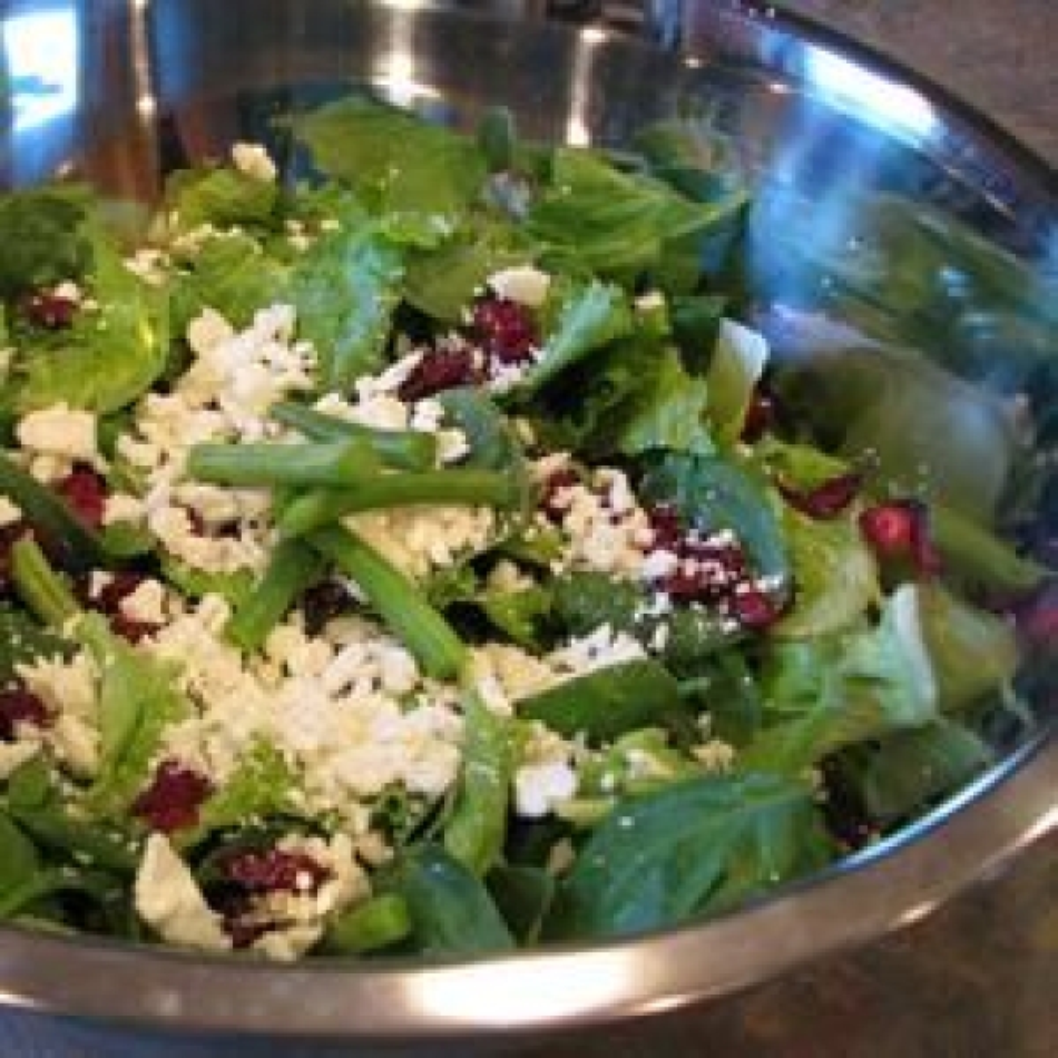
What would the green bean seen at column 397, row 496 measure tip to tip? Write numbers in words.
four centimetres
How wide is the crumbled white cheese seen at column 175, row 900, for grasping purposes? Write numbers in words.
one centimetre
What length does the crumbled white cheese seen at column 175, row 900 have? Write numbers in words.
two centimetres
